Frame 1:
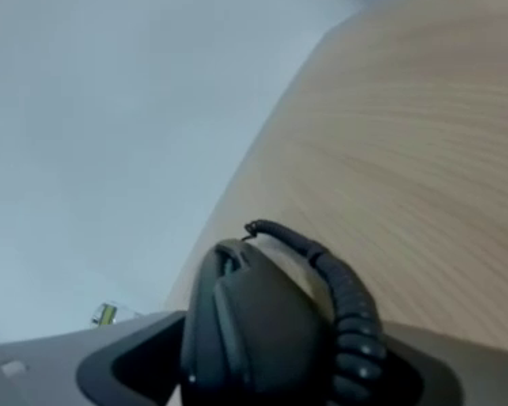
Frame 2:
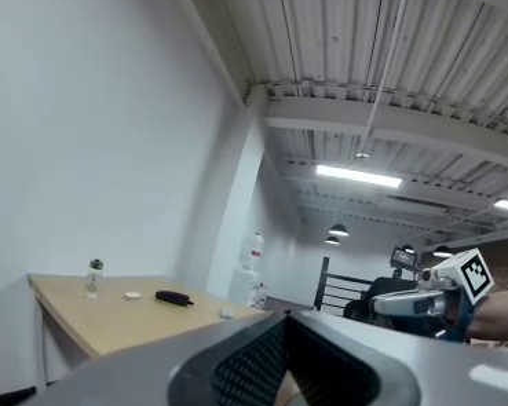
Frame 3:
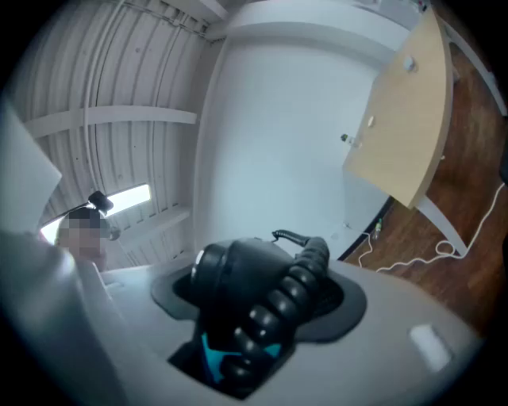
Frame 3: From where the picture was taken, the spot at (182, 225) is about 238.7 cm away.
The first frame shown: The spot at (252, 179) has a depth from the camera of 36.2 cm.
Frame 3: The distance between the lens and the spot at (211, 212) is 203.7 cm.
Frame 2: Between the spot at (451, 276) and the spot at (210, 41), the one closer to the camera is the spot at (451, 276).
